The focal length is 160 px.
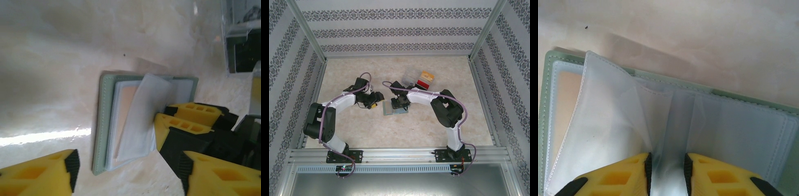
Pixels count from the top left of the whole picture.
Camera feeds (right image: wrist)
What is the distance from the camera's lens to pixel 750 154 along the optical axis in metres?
0.080

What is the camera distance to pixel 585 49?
0.313 ft

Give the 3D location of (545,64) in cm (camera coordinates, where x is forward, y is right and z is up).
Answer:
(10.2, -7.9, 2.3)

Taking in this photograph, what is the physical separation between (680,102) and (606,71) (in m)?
0.044

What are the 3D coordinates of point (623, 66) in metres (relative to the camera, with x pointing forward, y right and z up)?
(0.092, -0.026, 0.019)

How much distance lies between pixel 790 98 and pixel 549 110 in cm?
14.2

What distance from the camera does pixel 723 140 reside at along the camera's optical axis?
0.271ft

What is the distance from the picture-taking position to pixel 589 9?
9.1 cm

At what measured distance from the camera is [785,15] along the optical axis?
0.242 feet

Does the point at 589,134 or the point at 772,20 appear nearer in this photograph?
the point at 772,20

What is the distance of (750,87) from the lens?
0.082 meters

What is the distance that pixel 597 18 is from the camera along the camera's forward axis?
91 millimetres

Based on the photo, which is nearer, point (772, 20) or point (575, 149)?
point (772, 20)

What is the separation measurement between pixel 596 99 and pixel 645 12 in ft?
0.182

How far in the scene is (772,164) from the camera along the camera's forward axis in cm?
7.9

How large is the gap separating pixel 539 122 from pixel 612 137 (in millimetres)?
60
